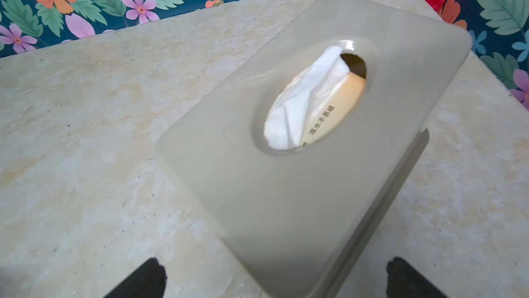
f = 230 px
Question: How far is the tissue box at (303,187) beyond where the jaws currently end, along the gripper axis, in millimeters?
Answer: Approximately 27 millimeters.

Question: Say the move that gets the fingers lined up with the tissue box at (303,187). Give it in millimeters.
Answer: Right: 19 millimeters, then up: 20 millimeters.

